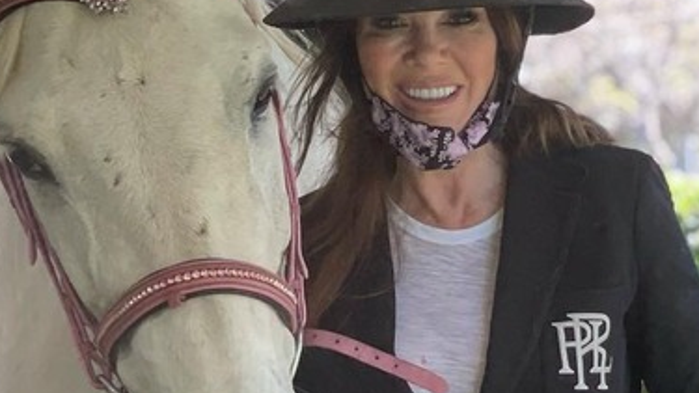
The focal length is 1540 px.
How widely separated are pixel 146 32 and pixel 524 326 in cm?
59

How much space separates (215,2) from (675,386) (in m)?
0.77

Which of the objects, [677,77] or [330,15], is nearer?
[330,15]

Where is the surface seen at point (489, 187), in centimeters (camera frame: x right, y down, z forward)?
(19, -1, 209)

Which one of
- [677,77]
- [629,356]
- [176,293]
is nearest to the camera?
[176,293]

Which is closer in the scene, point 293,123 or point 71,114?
point 71,114

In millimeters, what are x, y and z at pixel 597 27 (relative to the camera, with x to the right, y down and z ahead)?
(4958, -3395, 30569)

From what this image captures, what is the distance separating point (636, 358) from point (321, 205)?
48 centimetres

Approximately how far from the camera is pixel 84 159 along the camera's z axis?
180 cm

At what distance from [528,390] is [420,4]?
50 cm

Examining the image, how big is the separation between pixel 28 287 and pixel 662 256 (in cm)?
98

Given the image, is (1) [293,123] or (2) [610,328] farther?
(1) [293,123]

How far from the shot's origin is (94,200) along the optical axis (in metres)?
1.81

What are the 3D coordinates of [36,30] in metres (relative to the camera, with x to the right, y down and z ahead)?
(-0.39, -0.20, 1.92)

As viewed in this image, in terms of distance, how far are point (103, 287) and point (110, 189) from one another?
0.12m

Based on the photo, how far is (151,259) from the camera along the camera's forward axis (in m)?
1.75

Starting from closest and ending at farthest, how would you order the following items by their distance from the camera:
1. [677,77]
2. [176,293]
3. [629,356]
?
[176,293]
[629,356]
[677,77]

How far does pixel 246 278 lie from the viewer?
1.73 m

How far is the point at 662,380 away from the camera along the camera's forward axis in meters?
1.97

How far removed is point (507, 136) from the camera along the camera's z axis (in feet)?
7.03

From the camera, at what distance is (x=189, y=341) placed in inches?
66.6

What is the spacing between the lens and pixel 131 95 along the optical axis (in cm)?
181

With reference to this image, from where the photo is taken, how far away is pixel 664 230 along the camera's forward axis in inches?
78.6
